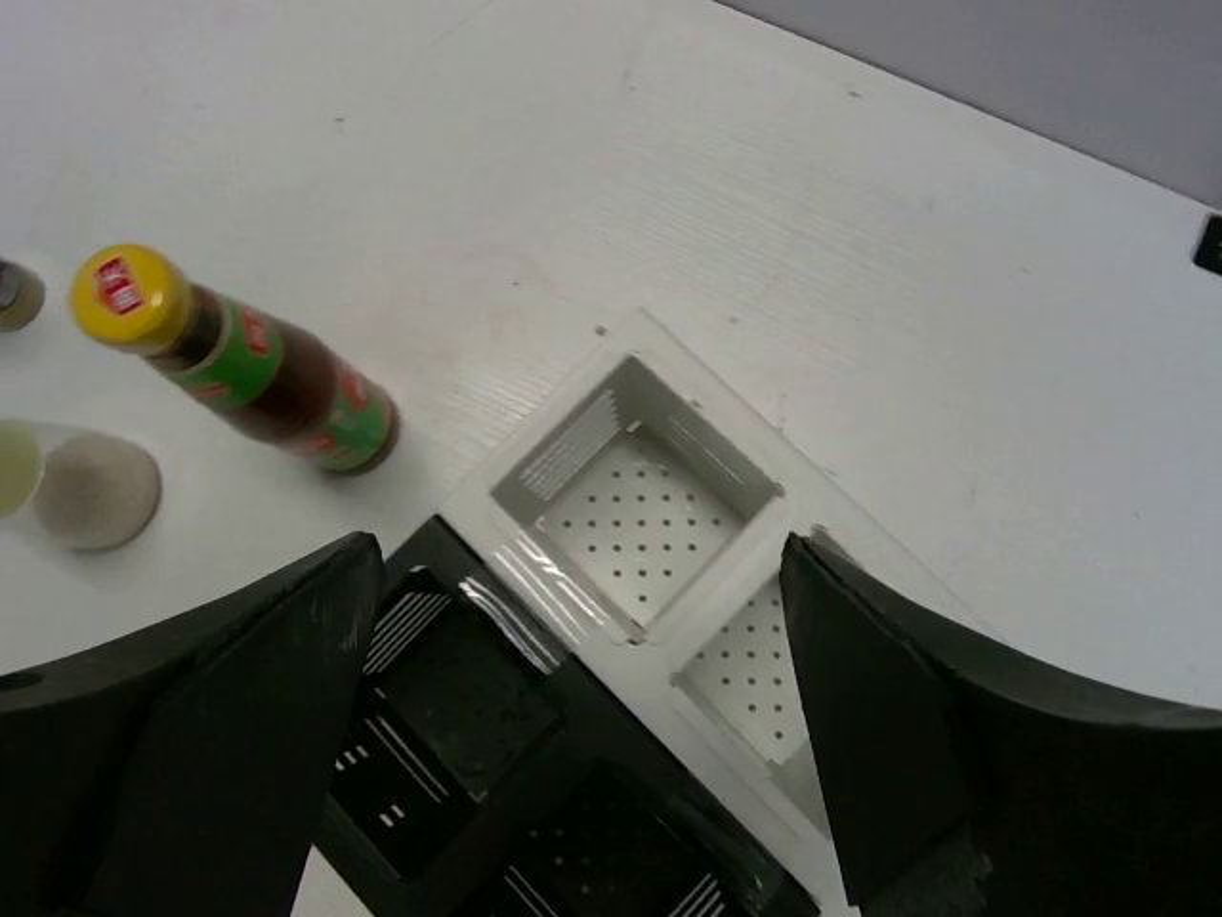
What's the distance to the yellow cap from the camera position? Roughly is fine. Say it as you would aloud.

two hundred twenty-five millimetres

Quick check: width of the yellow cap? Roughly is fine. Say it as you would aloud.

thirty-five millimetres

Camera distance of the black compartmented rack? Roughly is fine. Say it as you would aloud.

two hundred fifty-two millimetres

